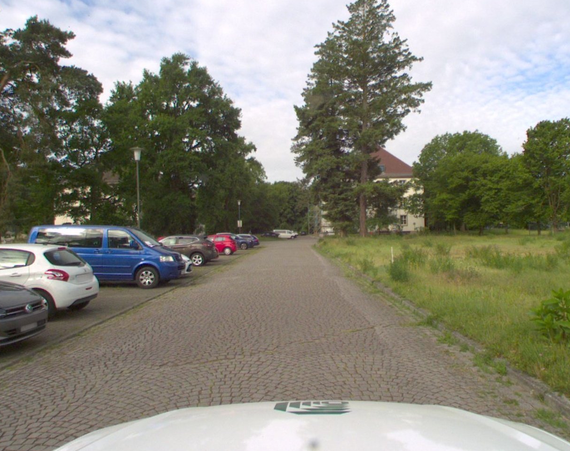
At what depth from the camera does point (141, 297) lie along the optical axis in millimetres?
12229

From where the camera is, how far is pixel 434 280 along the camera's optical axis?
37.3 ft

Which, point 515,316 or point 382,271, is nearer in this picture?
point 515,316

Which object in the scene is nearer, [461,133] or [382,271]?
[382,271]

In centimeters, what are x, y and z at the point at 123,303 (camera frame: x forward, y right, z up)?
(1124, -388, -187)

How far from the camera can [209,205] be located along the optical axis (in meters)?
64.3

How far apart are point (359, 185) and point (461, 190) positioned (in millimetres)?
17701

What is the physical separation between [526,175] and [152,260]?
3839cm

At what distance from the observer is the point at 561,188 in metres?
42.8

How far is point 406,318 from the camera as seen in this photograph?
8075 mm

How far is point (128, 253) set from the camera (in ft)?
46.6

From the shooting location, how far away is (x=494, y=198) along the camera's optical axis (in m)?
52.3

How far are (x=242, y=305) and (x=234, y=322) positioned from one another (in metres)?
1.90

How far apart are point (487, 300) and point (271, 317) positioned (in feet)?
12.0

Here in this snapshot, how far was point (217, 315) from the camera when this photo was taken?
8616 millimetres

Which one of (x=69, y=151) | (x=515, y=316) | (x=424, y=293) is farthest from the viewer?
(x=69, y=151)

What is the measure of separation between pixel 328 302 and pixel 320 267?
33.3ft

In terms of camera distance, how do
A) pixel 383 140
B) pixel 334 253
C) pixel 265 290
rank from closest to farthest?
pixel 265 290 < pixel 334 253 < pixel 383 140

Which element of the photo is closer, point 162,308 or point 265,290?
point 162,308

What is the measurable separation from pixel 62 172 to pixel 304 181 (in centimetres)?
2804

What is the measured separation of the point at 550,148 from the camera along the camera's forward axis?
4119 cm

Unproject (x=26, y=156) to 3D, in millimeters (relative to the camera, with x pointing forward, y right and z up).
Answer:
(38744, -21252, 5646)

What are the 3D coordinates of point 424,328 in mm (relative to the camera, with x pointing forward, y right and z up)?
(7342, 2298, -1657)
